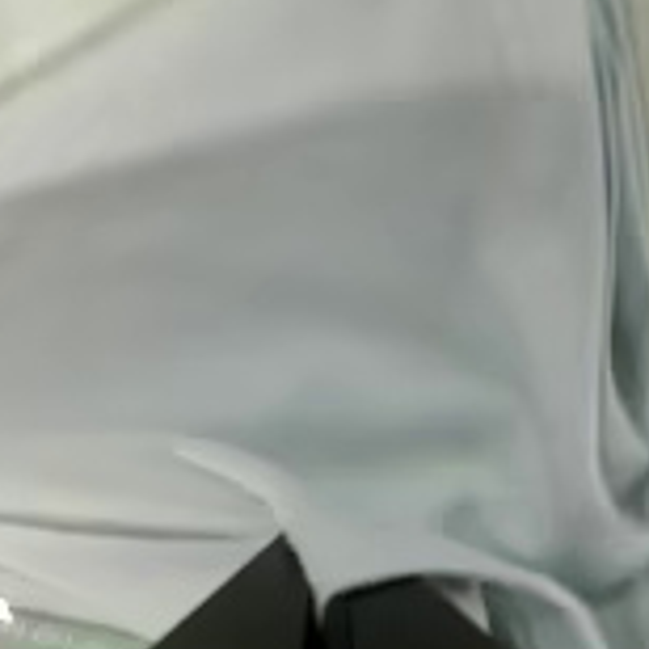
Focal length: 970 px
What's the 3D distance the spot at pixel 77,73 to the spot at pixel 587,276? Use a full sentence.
The segment joining the spot at pixel 77,73 and the spot at pixel 587,276 has a length of 17.7cm.
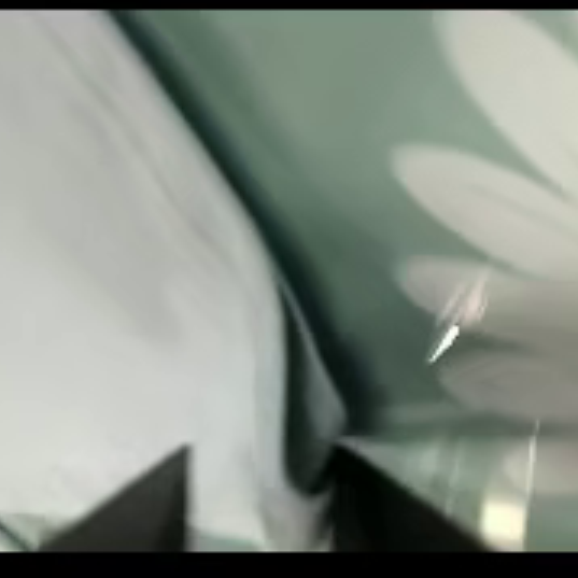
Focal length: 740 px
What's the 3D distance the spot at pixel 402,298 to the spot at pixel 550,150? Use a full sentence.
The segment joining the spot at pixel 402,298 and the spot at pixel 550,150 has a length of 4.6cm.
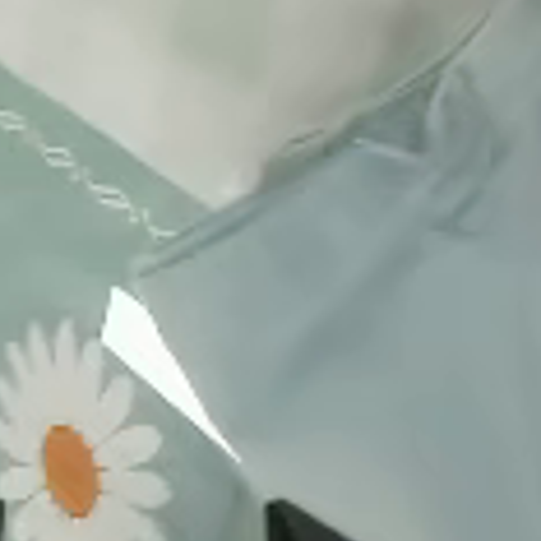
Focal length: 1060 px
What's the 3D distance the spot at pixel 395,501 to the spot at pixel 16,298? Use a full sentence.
The segment joining the spot at pixel 395,501 and the spot at pixel 16,298 has a length of 20.8cm.
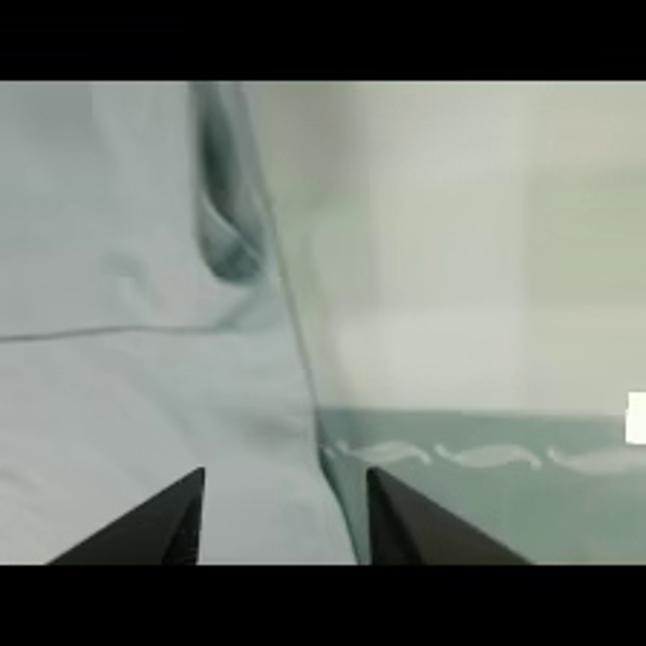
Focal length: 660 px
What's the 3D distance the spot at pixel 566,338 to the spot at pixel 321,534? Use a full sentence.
The segment joining the spot at pixel 566,338 and the spot at pixel 321,534 has a length of 14.7cm.
